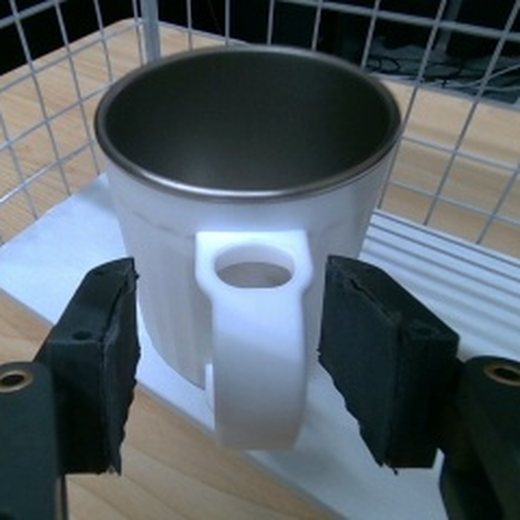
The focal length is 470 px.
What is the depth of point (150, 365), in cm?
19.7
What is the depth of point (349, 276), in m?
0.09
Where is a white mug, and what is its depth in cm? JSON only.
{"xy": [243, 196], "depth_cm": 10.9}
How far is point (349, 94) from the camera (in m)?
0.15
